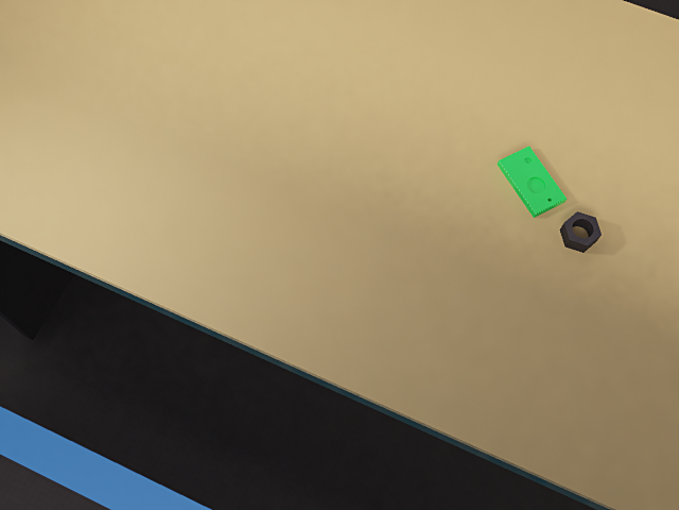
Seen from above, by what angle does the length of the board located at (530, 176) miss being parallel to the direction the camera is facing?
Approx. 29°

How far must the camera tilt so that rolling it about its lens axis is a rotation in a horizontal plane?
Approx. 23°

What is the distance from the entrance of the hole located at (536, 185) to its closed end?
Approx. 0.4 cm

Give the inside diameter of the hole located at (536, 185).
Approx. 2.2 cm

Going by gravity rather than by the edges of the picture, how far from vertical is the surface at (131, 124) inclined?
Approx. 90°

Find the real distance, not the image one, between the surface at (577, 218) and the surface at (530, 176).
Approx. 7.6 cm

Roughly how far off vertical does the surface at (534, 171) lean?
Approx. 89°

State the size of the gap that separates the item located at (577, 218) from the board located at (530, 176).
Approx. 2.3 cm

